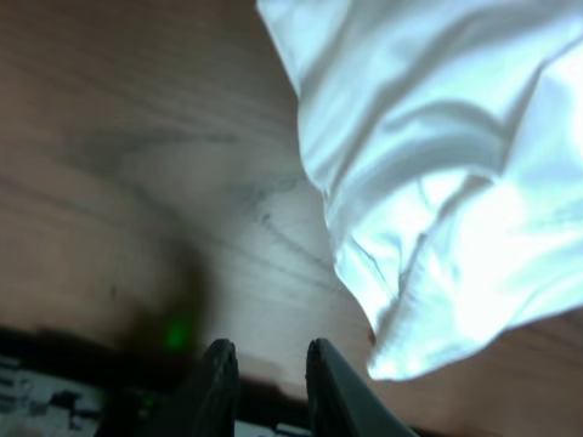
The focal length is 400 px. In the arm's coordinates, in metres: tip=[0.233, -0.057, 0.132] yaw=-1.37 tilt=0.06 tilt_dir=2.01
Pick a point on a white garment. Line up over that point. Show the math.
White garment: pixel (479, 101)
Where the gripper would land: (287, 163)
Error right in the image ≈ 0.090 m
Error up in the image ≈ 0.040 m
Image right, in the arm's axes = (cos(yaw), sin(yaw)) = (cos(-1.37), sin(-1.37)) = (0.199, -0.980)
Image up, in the arm's axes = (-sin(yaw), cos(yaw)) = (0.980, 0.199)
Move = error right × image right + error up × image up = 0.090 × (0.199, -0.980) + 0.040 × (0.980, 0.199) = (0.057, -0.080) m
New position = tip + move = (0.233, -0.057) + (0.057, -0.080) = (0.290, -0.137) m
Length of the move = √(0.057² + (-0.080)²) = 0.098 m
Already lined up (within 0.02 m)? 0.098 ≥ 0.02, so no
